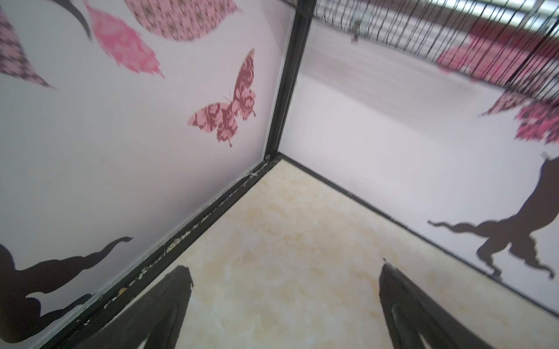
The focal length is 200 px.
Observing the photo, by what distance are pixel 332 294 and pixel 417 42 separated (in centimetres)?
45.6

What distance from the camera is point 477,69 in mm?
351

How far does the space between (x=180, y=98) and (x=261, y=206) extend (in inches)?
10.05

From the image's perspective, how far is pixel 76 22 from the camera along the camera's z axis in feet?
0.53

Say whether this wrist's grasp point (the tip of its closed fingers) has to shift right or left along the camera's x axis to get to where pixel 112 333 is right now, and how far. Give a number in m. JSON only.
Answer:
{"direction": "left", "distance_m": 0.047}

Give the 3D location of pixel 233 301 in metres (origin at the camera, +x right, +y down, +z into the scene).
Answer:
(-0.073, 0.188, 0.289)

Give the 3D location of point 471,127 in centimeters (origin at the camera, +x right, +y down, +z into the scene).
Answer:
(37.9, -7.2, 39.0)

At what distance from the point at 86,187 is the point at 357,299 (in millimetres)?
418

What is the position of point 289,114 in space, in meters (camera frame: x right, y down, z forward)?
(0.019, -0.137, 0.555)

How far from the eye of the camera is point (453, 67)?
1.193ft

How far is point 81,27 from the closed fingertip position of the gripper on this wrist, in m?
0.24

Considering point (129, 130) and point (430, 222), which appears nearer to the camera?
point (129, 130)

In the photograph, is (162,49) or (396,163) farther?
(396,163)

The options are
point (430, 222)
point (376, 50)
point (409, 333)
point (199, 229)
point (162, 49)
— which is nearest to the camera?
point (409, 333)

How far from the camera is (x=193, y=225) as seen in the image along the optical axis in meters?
0.41

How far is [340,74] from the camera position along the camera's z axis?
1.489 feet

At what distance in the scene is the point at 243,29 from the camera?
31.9cm

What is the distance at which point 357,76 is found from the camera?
17.37 inches

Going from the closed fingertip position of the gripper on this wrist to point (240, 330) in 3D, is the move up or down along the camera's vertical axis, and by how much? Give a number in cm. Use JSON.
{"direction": "down", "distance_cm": 15.9}

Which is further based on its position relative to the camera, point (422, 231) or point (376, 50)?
point (422, 231)

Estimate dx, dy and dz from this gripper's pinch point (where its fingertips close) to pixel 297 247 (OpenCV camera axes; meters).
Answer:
(0.030, 0.097, 0.288)

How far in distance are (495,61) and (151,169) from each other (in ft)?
1.94

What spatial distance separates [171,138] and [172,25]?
13.8 cm

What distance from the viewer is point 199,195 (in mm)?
418

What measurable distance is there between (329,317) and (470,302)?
31.3 centimetres

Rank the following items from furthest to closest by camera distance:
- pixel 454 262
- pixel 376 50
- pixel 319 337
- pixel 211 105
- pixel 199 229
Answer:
pixel 454 262
pixel 376 50
pixel 199 229
pixel 211 105
pixel 319 337

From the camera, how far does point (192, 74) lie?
0.901 feet
